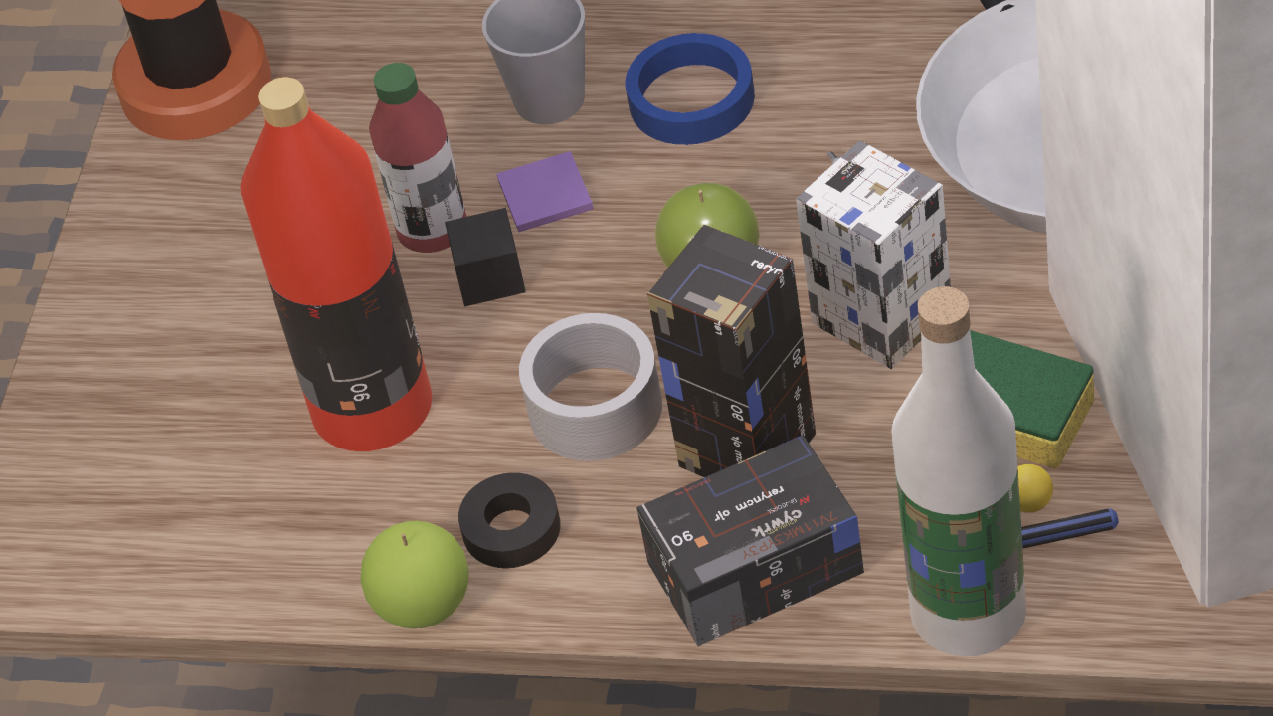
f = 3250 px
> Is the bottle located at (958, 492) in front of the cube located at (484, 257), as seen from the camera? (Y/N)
Y
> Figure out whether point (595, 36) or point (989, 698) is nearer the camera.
point (595, 36)
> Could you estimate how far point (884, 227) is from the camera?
2.19 m
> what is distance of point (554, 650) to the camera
2.16 m
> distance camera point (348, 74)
2.55 m
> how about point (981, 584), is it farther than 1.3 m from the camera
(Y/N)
Y
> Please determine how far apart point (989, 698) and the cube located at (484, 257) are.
1.04 m
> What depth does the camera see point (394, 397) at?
2.26 m
